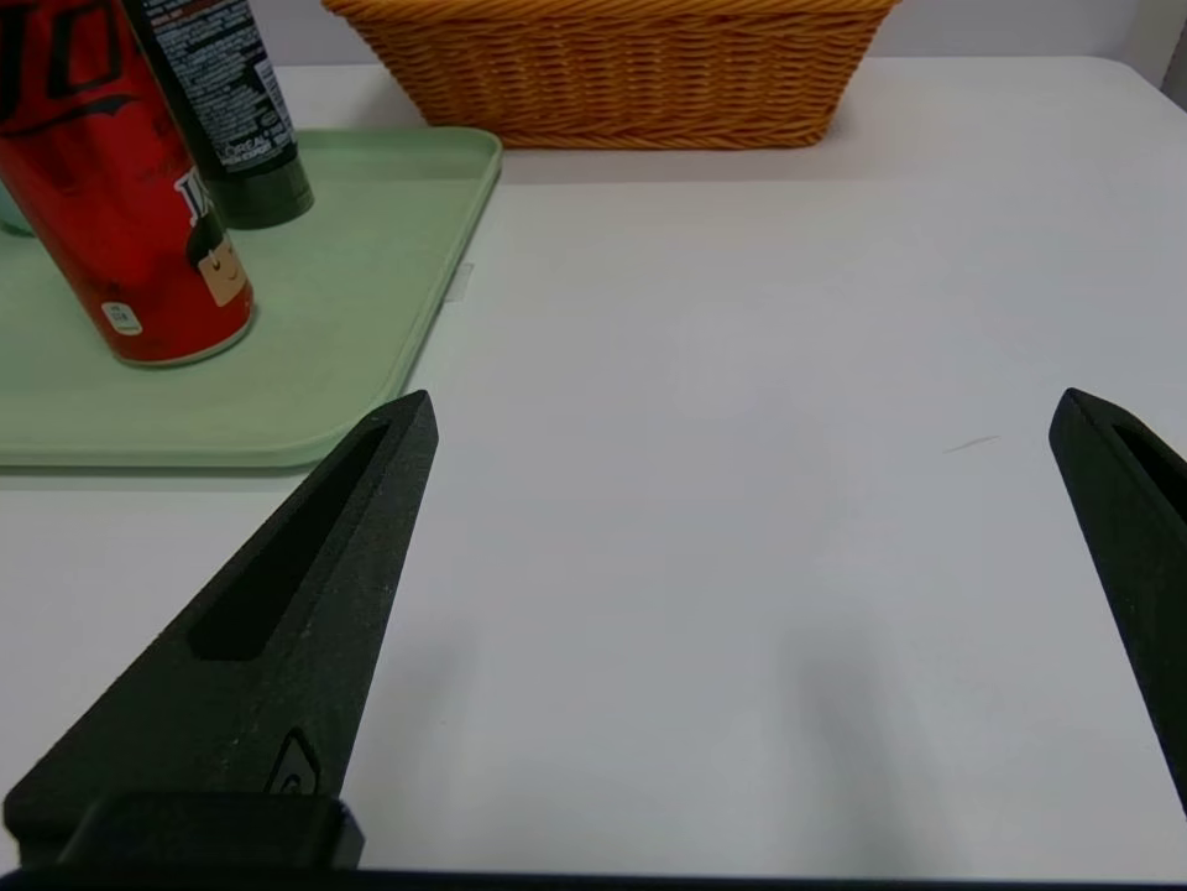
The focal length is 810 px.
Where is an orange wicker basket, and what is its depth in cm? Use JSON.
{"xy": [558, 72], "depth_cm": 41.2}
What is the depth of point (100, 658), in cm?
21.0
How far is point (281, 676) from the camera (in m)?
0.07
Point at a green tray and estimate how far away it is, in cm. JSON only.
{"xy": [14, 394], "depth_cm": 28.9}
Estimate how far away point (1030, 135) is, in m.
0.45
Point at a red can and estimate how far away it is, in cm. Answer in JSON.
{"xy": [36, 63], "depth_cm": 23.0}
